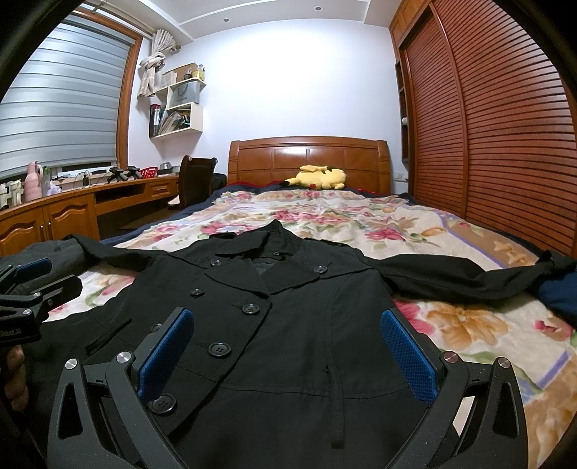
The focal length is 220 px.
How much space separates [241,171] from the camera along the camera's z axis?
1981 mm

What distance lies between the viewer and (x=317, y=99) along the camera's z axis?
1.770 m

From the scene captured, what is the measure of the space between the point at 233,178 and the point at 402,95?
1.726m

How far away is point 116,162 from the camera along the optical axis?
156.5cm

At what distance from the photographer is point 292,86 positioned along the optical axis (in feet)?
5.780

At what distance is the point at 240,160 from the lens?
197.6 centimetres

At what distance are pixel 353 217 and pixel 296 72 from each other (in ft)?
5.706

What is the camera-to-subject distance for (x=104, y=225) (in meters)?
1.179

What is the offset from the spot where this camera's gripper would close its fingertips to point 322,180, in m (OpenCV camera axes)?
(0.284, -0.596, 1.594)

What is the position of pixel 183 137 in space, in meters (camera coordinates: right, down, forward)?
(-1.049, -1.193, 2.047)

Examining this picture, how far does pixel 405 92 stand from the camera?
1299 millimetres

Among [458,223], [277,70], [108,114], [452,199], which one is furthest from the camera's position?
[277,70]

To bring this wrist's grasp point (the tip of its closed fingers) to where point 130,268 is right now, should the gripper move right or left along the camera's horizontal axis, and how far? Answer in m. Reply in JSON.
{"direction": "left", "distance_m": 0.284}

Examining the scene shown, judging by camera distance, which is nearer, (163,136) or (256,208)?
(256,208)

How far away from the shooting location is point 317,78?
170.2 centimetres

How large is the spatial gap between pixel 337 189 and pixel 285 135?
0.728 m

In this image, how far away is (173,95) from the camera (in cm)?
174.2

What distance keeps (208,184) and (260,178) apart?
1.588 ft

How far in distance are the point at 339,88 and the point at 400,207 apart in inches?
56.55

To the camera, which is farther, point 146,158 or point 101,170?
point 146,158

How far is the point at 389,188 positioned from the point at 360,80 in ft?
3.494

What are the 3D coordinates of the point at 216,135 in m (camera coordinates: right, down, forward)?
(-0.661, -1.141, 2.004)

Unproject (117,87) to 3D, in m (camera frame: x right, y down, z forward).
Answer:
(-1.522, -1.519, 1.288)

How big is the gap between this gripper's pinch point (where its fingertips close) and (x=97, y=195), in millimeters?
1521

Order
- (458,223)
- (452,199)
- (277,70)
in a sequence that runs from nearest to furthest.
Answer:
(458,223) → (452,199) → (277,70)

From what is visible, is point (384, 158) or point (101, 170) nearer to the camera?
point (101, 170)
